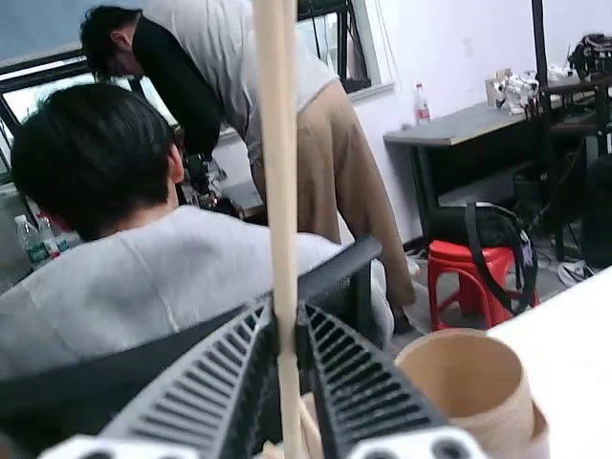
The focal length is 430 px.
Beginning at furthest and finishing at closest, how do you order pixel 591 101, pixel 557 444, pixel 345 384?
1. pixel 591 101
2. pixel 557 444
3. pixel 345 384

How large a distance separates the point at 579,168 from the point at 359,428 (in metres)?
2.151

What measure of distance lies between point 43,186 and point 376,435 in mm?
544

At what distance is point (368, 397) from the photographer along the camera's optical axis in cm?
9.2

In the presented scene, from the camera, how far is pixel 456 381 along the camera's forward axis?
0.295 meters

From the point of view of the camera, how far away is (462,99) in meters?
2.310

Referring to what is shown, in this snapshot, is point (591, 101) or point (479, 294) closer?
point (479, 294)

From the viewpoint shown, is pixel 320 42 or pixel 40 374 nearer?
pixel 40 374

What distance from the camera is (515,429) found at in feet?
0.749

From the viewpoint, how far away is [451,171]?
6.676 ft

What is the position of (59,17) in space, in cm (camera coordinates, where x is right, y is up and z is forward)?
(-98.6, 85.1, 172.9)

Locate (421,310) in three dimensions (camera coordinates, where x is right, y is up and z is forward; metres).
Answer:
(0.449, -0.313, 1.686)

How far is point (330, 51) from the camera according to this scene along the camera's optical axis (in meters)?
2.162

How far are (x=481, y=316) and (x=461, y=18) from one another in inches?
61.34

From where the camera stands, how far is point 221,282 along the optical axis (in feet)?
1.617

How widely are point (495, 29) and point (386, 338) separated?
7.181 ft

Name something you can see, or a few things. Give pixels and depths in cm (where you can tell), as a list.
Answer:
- red plastic stool (464, 259): 130.1 cm
- office chair (335, 277): 46.6 cm
- grey desk (449, 127): 196.3 cm
- bottle (421, 101): 224.1 cm
- window (334, 49)

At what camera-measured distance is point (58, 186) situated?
20.05 inches
